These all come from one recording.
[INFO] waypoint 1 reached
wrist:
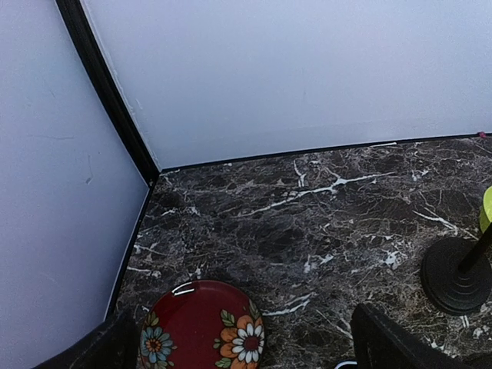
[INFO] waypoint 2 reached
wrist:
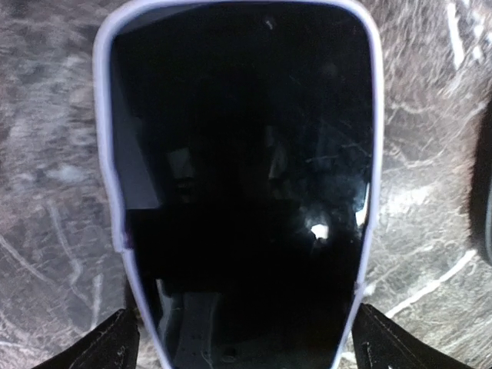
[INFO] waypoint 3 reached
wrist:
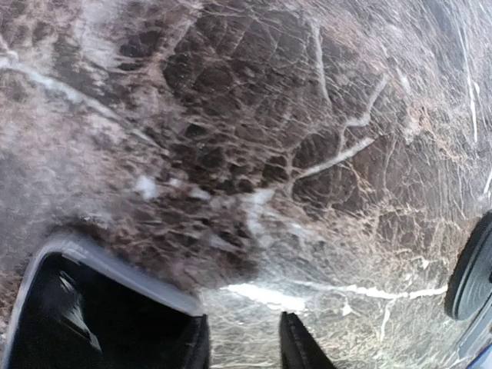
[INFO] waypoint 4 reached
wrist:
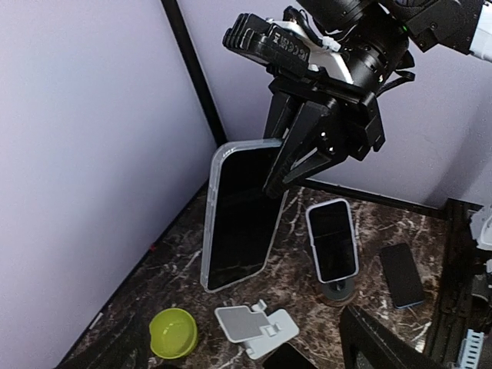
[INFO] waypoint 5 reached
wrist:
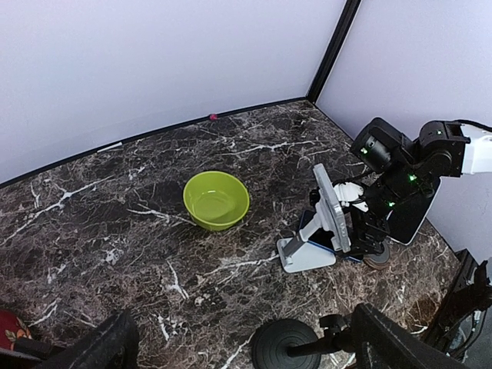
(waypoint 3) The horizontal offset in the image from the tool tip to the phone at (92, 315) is 6.3 centimetres to the left.
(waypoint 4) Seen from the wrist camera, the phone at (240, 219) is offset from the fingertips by 0.3 centimetres to the left.
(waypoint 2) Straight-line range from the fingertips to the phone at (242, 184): 5.6 centimetres.
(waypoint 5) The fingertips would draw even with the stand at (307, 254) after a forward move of 30.8 centimetres.
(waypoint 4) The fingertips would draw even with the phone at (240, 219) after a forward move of 12.0 centimetres.
